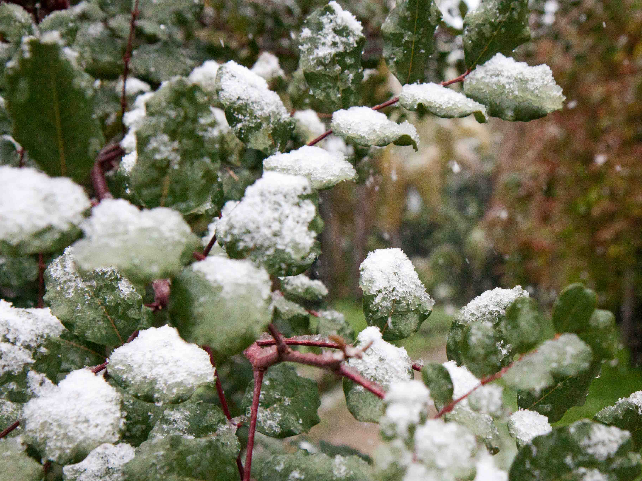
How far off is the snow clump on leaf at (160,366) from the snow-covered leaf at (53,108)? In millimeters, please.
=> 118mm
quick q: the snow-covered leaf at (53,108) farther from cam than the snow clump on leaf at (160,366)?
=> no
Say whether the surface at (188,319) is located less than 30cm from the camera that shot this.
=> yes
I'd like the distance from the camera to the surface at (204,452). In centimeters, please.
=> 25.9cm
